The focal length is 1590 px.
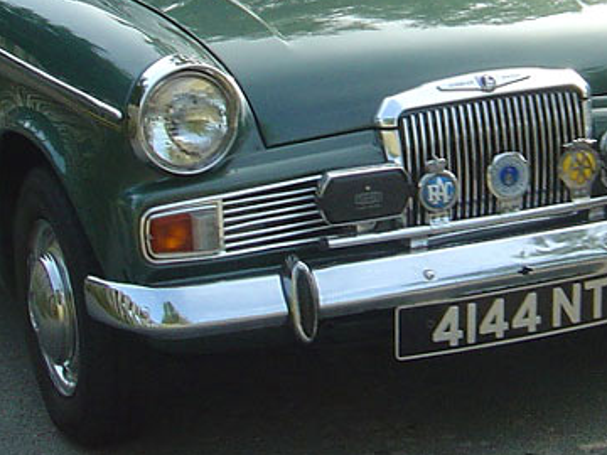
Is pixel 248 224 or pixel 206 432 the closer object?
pixel 248 224

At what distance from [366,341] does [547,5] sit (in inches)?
39.1

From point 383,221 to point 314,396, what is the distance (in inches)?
35.4

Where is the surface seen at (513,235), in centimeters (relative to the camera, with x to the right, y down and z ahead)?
(49, 2, 371)

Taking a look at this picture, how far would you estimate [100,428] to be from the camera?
402 cm

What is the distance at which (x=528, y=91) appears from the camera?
3.71m

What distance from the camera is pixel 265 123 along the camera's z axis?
3.59 metres

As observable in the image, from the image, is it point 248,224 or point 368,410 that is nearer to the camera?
point 248,224

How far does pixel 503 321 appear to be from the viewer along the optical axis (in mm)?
3688

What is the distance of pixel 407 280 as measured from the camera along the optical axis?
355 centimetres

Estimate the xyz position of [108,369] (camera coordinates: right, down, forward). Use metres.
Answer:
(-0.48, 0.35, 3.90)

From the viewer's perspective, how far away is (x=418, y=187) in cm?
362

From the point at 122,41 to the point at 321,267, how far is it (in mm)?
715

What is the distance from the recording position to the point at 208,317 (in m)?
3.48

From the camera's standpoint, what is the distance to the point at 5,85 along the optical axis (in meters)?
4.15

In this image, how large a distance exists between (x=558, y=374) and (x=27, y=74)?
5.46 feet

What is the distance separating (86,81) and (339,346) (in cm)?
85

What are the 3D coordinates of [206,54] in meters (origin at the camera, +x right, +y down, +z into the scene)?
(-0.22, -0.40, 3.65)

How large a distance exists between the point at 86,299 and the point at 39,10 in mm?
833

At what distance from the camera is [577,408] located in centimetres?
418
